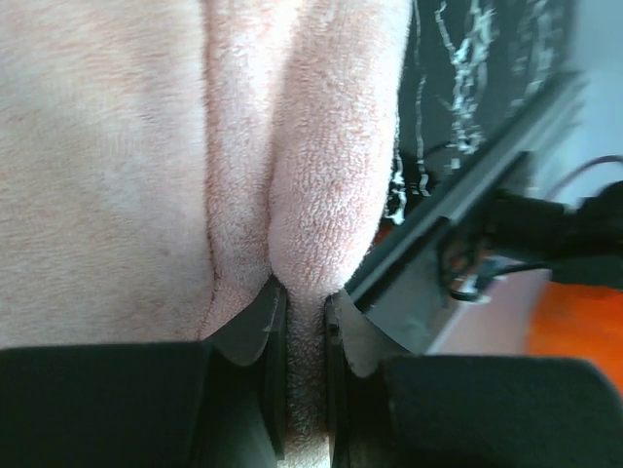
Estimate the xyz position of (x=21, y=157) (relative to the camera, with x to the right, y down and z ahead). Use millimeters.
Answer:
(-74, -20, 96)

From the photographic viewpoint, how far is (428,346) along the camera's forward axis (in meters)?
0.369

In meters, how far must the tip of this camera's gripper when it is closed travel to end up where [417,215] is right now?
0.189

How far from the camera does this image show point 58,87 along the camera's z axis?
9.5 centimetres

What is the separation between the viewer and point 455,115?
0.954 ft

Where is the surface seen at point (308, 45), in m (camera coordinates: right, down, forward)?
(-0.001, -0.057, 0.112)

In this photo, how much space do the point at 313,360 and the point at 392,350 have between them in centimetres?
4.1

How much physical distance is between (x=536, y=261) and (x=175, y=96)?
346 millimetres

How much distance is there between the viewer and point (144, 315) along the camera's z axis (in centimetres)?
12.3

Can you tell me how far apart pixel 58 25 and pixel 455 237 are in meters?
0.310

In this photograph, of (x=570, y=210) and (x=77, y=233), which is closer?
(x=77, y=233)

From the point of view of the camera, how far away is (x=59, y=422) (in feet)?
0.098

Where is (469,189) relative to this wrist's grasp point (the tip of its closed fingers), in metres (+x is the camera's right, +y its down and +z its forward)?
(0.148, -0.064, 0.203)

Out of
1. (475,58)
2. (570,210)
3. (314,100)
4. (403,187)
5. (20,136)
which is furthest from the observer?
(570,210)

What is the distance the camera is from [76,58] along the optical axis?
0.310 feet

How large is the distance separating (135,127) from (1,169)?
34 millimetres

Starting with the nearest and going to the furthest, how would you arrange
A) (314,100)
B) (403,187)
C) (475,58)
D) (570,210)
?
(314,100) → (403,187) → (475,58) → (570,210)

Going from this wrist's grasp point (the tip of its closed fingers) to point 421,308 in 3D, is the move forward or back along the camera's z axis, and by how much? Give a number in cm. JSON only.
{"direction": "forward", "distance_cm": 18.4}

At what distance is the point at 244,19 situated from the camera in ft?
0.347

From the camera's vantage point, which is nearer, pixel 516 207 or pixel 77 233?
pixel 77 233

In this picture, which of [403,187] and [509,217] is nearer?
[403,187]

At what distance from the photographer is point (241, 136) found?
116 mm

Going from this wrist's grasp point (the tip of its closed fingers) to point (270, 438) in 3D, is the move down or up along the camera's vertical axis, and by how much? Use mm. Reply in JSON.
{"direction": "down", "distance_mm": 28}

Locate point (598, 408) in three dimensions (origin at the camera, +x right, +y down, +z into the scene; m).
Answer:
(0.024, 0.014, 0.031)

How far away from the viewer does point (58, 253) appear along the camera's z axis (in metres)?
0.106

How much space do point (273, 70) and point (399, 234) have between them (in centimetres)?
20.5
